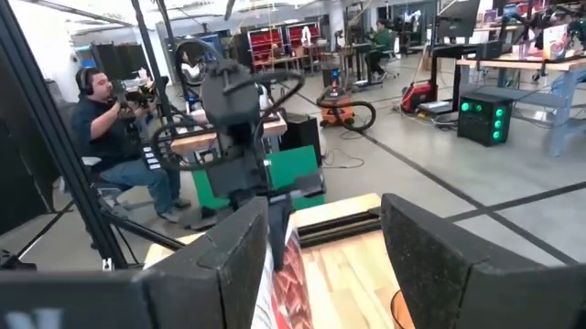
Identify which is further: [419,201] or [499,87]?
[499,87]

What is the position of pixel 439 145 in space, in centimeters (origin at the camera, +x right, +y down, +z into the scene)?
(174.0, -20.1, 347.2)

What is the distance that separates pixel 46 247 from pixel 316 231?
2906 mm

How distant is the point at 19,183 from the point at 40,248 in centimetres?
85.7

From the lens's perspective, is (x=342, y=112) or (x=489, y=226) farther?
(x=342, y=112)

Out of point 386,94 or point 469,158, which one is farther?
point 386,94

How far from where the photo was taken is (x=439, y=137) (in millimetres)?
3717

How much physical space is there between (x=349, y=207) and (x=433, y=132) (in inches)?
135.21

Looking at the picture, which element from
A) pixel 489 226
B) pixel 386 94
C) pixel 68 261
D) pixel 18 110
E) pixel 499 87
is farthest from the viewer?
pixel 386 94

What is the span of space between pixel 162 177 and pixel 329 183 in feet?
5.03

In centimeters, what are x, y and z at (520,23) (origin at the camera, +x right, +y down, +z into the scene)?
(249.4, -152.3, 320.1)

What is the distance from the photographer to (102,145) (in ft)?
7.21

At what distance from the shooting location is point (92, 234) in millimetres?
679

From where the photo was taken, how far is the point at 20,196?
3.02 metres

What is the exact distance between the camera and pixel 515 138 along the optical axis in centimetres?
333.5

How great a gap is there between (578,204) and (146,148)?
309.9cm

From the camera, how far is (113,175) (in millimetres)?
2241

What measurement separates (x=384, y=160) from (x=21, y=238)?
374.0 cm

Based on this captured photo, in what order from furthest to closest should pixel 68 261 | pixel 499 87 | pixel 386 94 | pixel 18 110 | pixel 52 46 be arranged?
pixel 386 94
pixel 52 46
pixel 499 87
pixel 18 110
pixel 68 261

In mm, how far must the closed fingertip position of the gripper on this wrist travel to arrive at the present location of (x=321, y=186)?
256

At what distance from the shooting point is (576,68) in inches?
99.08

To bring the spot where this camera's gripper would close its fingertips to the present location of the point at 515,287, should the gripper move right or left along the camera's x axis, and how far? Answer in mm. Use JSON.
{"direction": "right", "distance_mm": 27}

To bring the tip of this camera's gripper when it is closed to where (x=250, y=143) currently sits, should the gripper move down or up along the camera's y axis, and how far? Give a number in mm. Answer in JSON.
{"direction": "up", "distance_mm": 42}

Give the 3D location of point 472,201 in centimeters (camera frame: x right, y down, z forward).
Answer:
(142.9, 30.8, 233.7)

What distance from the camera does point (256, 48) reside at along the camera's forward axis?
5.15 m

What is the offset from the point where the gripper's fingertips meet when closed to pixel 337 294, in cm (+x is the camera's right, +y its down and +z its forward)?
(9.0, 27.3, 54.2)

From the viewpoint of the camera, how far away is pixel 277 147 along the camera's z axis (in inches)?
88.21
